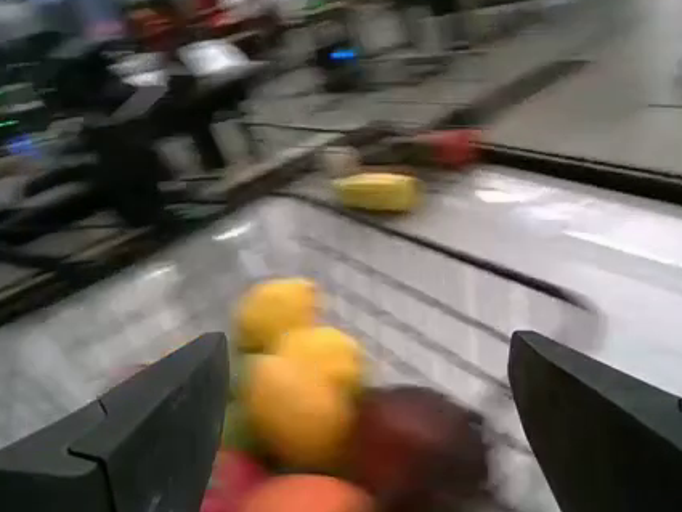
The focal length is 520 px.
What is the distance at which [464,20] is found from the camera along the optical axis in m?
4.551

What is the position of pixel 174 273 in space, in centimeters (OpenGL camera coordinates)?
(-21.8, -2.3, -67.3)

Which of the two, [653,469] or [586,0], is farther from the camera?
[586,0]

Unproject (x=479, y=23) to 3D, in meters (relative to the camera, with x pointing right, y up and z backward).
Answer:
(1.191, 2.018, -4.603)

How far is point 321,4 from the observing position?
14.401 feet

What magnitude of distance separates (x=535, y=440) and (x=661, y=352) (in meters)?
0.280

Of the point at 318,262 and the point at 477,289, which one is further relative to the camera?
the point at 318,262

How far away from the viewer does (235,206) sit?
2.735ft

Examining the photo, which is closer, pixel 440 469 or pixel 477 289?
pixel 440 469

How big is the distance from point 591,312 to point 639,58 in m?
3.736

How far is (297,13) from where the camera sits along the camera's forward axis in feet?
14.318

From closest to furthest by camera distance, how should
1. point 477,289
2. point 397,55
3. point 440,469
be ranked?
point 440,469 → point 477,289 → point 397,55

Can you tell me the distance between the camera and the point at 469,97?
12.265 feet

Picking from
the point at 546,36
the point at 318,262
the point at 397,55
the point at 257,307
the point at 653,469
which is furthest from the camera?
the point at 397,55

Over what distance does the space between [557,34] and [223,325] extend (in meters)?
4.407

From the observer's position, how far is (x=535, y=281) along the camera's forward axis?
0.419 metres

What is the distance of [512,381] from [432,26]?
4940 millimetres

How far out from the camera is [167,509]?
75mm

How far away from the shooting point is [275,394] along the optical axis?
301 mm

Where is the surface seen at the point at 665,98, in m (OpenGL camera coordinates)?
(1.657, 0.805, -2.732)

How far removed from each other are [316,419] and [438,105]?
11.955 feet

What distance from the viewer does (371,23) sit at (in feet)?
14.854

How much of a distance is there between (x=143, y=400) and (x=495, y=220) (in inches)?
19.35
